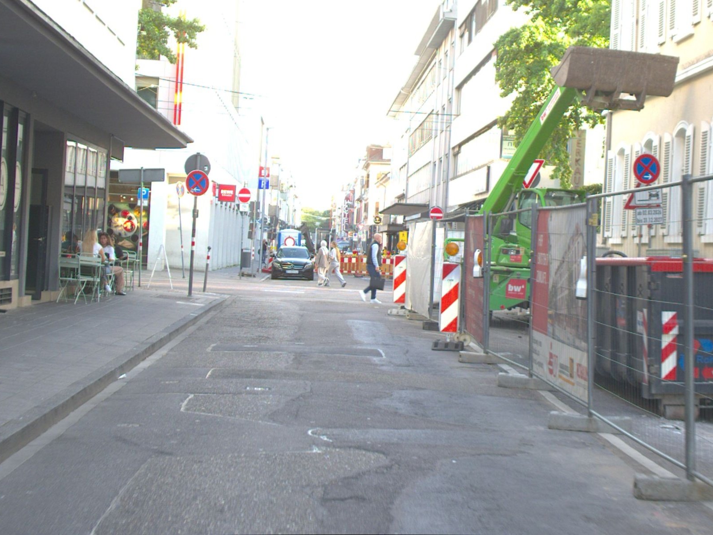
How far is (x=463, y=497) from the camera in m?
9.33

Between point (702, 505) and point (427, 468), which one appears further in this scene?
point (427, 468)

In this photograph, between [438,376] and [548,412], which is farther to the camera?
[438,376]

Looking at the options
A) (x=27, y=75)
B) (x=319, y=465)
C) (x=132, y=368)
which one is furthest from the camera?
(x=27, y=75)

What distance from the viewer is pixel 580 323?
47.0 feet

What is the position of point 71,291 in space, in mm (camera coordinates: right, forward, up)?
(-5288, 28253, -443)

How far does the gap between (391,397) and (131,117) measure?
15.0 meters

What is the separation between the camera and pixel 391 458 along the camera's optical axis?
11.0m

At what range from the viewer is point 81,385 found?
47.5 feet

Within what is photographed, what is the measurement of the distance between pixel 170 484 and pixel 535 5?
159 feet

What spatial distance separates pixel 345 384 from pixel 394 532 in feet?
26.0

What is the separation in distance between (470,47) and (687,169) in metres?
49.9

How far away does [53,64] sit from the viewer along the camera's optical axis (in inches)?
803

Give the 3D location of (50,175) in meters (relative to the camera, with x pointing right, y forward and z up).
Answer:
(-5.59, 27.80, 1.66)

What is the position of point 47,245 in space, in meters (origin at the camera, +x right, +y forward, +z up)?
(-5.62, 27.68, 0.39)

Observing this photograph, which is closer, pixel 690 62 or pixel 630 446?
pixel 630 446

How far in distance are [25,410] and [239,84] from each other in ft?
197

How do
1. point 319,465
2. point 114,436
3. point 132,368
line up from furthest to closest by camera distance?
point 132,368
point 114,436
point 319,465

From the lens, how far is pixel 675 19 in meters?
31.1

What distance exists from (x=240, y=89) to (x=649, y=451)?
60.7 m

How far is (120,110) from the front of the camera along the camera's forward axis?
2748 cm

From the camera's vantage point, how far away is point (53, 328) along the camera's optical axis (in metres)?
20.8

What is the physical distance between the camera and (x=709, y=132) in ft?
92.1
